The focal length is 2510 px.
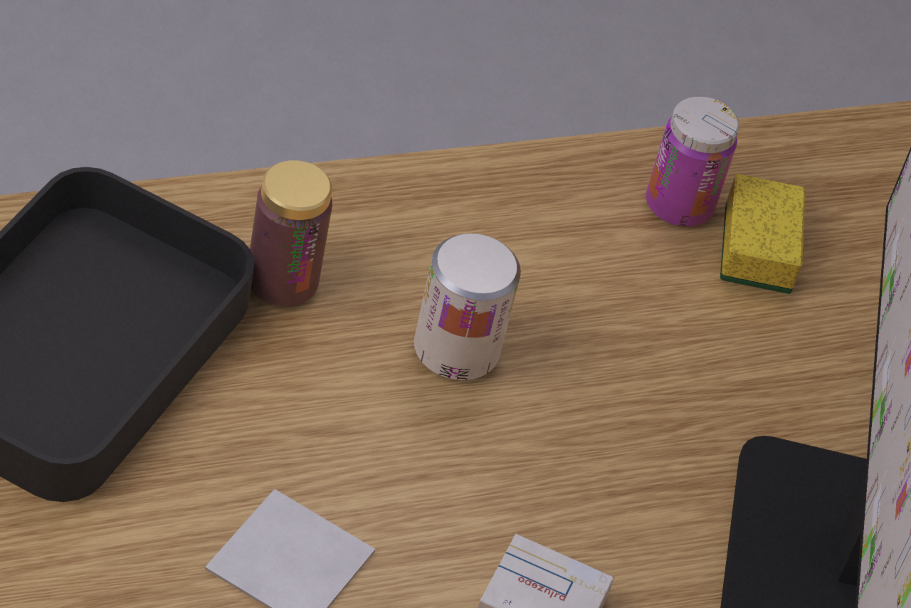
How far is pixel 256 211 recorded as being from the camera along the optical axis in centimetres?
208.3

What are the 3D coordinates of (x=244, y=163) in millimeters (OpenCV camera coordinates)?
(-265, -176, 3156)

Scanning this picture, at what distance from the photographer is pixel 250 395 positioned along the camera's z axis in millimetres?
2071

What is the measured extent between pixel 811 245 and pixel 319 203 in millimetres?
496

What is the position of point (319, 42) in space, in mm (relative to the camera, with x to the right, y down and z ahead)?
(-179, -346, 3327)

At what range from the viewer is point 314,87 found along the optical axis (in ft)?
10.719

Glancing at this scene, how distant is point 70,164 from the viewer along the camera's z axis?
10.192 feet

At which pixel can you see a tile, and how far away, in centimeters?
(290,556), 196.5 centimeters

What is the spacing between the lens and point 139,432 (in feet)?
6.603

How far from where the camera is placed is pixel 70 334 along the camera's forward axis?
208.0 cm

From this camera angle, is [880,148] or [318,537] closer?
[318,537]

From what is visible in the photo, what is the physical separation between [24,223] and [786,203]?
0.678 meters

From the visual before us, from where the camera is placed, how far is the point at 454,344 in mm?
2079

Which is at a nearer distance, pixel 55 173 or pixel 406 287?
pixel 406 287

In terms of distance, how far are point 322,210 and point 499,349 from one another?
0.628ft

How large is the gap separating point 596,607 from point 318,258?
0.389m

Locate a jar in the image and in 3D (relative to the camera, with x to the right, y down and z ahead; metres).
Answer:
(290, 232), at (-0.135, -0.059, 2.067)

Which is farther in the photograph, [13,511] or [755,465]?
[755,465]

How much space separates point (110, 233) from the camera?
85.14 inches
